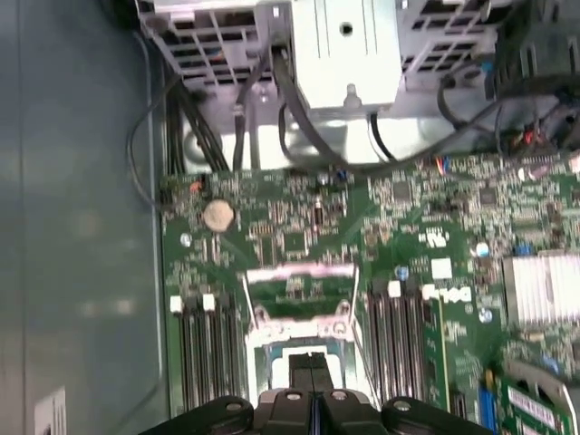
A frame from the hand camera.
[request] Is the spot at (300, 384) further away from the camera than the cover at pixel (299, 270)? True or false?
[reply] false
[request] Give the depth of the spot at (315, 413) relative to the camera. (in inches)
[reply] around 4.3 in
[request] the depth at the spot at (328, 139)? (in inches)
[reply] around 10.1 in
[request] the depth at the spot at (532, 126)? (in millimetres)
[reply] around 234 mm
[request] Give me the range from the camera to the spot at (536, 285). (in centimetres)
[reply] around 22.7 cm
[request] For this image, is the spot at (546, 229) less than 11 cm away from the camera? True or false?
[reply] false
